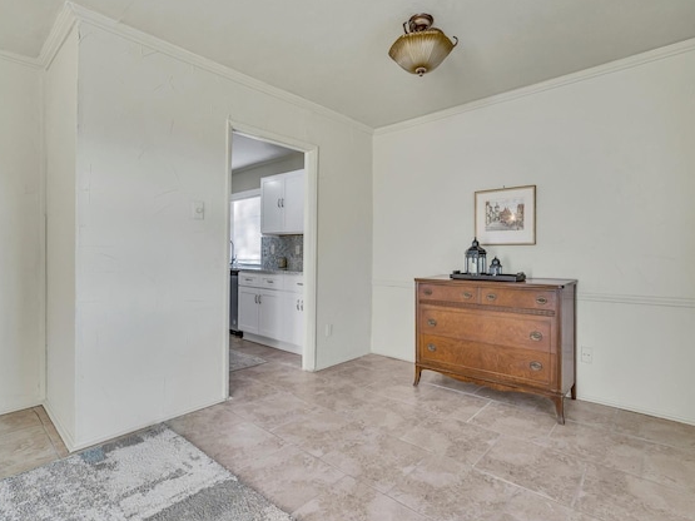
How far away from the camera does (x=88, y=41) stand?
2.28 metres

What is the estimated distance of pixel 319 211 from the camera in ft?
12.1

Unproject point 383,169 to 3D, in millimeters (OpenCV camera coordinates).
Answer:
(408, -1004, 4183)

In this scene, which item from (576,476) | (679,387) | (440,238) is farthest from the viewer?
(440,238)

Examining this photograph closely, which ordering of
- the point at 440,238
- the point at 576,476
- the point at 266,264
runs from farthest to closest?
the point at 266,264 > the point at 440,238 > the point at 576,476

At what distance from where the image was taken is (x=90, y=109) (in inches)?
90.1

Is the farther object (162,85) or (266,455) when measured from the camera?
(162,85)

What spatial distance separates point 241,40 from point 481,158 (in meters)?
2.17

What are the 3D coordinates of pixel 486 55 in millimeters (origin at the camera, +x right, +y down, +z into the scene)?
(977, -1433, 2616)

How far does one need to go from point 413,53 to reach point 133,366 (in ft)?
8.45

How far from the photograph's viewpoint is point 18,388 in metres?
2.86

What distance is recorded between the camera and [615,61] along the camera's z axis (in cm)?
265

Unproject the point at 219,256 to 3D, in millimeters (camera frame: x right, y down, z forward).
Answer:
(-947, -32, 2877)

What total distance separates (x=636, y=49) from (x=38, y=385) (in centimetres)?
490

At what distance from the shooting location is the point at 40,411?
111 inches

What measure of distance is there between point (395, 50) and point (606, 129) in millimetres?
1736

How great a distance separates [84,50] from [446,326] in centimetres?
299

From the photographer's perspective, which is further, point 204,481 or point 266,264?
point 266,264

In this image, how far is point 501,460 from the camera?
2057 millimetres

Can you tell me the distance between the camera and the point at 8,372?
9.27 ft

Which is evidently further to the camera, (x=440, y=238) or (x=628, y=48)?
(x=440, y=238)

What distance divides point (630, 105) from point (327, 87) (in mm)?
2293

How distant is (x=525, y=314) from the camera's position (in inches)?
102
